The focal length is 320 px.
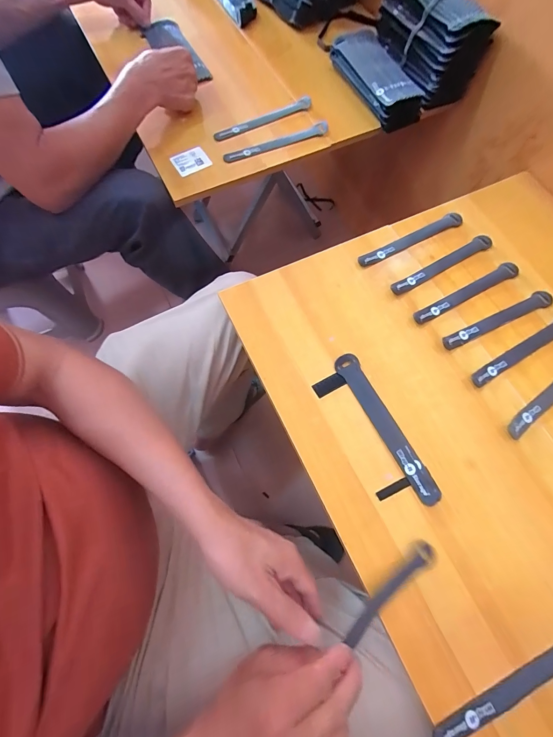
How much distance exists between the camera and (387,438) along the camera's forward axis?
15.93 inches

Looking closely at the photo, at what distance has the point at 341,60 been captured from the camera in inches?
23.74

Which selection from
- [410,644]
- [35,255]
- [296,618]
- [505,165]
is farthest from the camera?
[505,165]

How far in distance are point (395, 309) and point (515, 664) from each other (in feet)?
1.347

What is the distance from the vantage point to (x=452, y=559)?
1.200 ft

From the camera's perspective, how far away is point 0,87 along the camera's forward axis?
0.351 m

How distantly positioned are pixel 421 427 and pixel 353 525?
0.148 m

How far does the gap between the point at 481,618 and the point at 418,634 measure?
71mm

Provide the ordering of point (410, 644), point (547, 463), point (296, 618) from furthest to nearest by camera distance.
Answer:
point (547, 463)
point (410, 644)
point (296, 618)

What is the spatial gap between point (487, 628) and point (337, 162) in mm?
1163

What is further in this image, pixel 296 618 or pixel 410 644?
pixel 410 644

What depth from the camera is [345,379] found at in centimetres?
42.4

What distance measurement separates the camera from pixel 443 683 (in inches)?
13.07

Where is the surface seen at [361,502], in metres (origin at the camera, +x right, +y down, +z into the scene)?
(0.100, 0.155, 0.381)

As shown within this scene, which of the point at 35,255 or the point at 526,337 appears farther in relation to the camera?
the point at 35,255

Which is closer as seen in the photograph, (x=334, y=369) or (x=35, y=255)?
(x=334, y=369)

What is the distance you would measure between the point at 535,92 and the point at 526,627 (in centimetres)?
81.2

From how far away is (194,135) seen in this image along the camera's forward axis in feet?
1.879

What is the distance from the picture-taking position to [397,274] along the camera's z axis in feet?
1.573

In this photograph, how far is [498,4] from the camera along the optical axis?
0.489m

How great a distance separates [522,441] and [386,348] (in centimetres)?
19.8

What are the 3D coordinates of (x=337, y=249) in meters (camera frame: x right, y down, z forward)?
(0.095, -0.186, 0.483)

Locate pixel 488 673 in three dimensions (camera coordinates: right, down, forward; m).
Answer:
(0.212, 0.303, 0.337)
